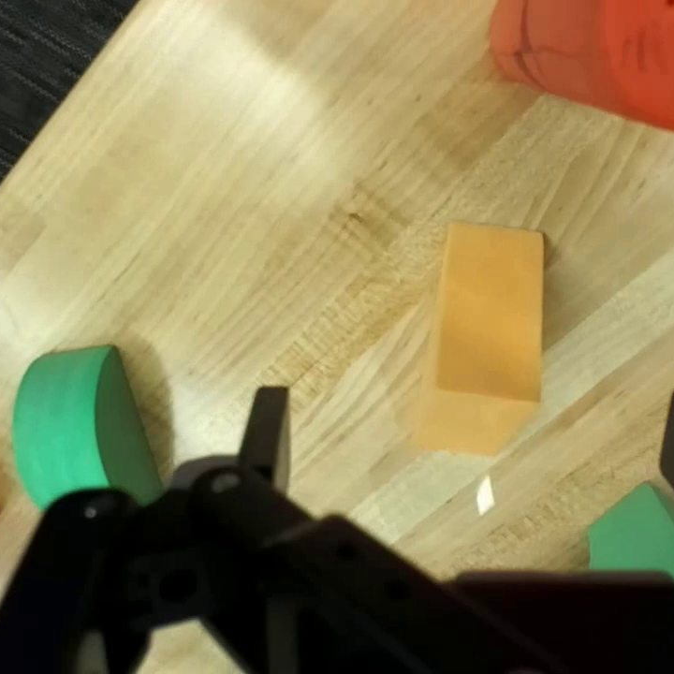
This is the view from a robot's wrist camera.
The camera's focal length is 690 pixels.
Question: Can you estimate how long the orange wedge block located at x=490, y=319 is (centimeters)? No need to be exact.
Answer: approx. 10 centimeters

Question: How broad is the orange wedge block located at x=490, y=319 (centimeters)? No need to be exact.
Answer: approx. 4 centimeters

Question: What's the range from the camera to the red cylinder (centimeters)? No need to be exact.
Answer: approx. 11 centimeters

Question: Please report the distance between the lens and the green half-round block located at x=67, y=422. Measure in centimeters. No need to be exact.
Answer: approx. 28 centimeters

